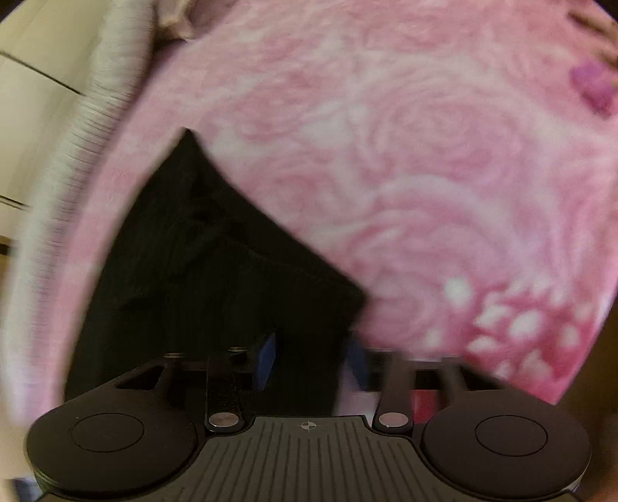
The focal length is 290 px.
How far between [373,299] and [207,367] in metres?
0.105

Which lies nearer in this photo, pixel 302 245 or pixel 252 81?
pixel 302 245

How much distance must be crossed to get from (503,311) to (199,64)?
0.533m

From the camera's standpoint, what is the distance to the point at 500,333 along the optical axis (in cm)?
12.5

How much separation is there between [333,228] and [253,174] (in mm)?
96

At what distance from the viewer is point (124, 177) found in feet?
1.276

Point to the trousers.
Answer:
[216, 270]

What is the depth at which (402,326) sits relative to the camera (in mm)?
150

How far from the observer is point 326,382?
14.4 centimetres

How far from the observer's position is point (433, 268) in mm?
149

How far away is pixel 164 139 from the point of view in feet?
1.154

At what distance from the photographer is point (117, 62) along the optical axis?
15.94 inches

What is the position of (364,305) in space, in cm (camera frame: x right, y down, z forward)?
(3.0, 2.1, 15.6)

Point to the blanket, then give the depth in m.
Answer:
[405,174], 0.168 m

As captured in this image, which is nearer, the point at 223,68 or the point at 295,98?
the point at 295,98

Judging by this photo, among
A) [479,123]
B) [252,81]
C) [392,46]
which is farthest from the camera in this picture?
[252,81]

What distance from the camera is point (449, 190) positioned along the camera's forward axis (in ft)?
0.501

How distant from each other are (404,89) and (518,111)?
3.49 inches

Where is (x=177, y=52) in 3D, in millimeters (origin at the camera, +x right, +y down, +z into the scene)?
(-290, -473, 448)
